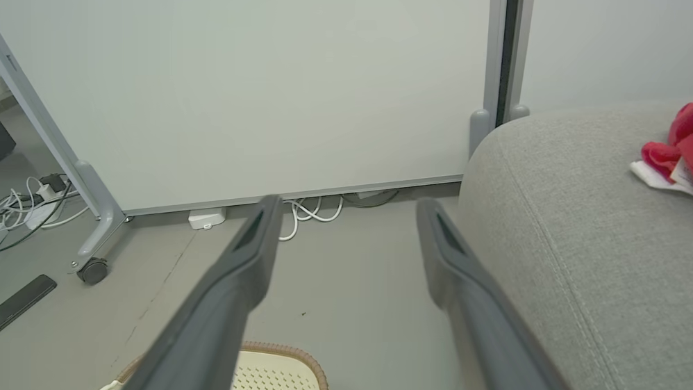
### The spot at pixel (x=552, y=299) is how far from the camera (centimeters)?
25 cm.

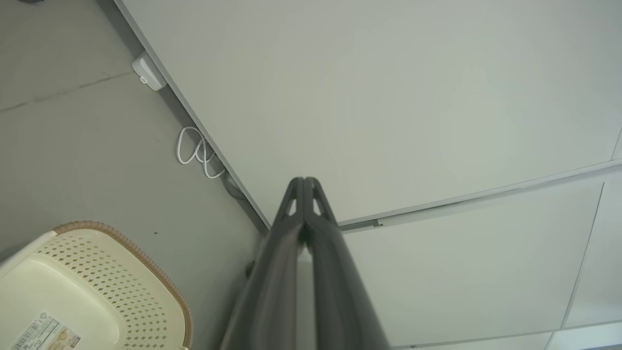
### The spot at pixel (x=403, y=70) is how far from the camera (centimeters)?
60 cm.

